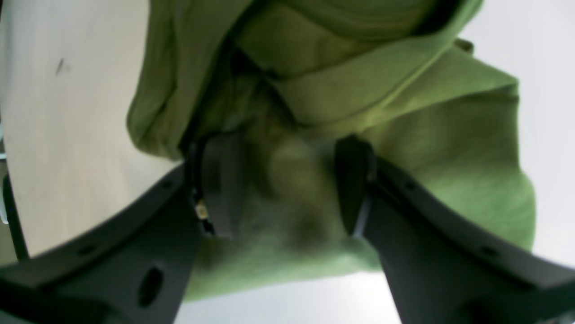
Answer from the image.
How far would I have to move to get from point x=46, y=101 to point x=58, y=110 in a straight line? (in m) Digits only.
0.015
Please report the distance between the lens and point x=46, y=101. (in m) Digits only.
0.212
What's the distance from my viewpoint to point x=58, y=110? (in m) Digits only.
0.210
